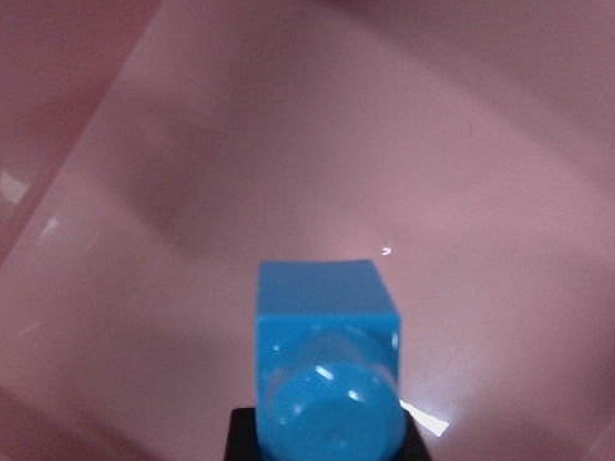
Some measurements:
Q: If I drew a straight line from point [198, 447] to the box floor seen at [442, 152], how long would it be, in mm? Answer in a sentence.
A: I get 143 millimeters.
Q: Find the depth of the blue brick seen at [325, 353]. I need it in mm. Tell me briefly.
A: Approximately 130 millimeters.
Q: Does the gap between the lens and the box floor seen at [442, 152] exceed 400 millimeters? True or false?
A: False.
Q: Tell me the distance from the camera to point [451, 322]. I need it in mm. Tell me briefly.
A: Roughly 217 millimeters.
